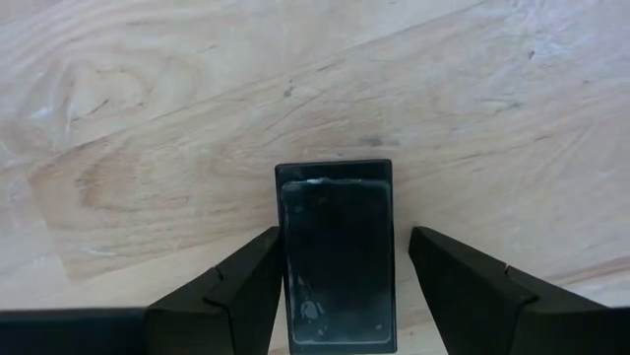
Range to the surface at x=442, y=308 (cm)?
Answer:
8.7 centimetres
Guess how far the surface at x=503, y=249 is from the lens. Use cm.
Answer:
11.1 centimetres
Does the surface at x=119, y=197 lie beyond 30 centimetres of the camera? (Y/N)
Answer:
N
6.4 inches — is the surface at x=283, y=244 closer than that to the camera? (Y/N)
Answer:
Y
